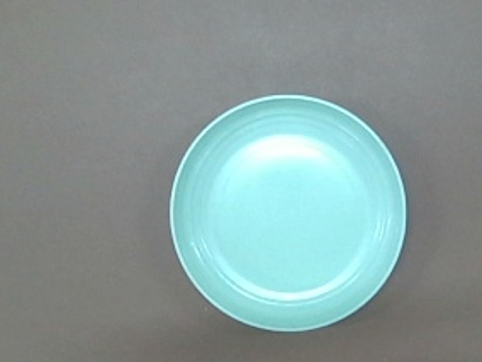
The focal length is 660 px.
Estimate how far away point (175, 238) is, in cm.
55.2
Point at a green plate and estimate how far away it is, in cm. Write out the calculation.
Pixel: (289, 192)
Edge pixels: (170, 213), (404, 213)
Span in pixels = 404 - 170 = 234 px
True span ≈ 19.6 cm
Depth = focal length * true span / span in pixels = 660 * 19.6 / 234 = 55.3 cm
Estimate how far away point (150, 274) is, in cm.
58.4
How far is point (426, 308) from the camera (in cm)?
58.2
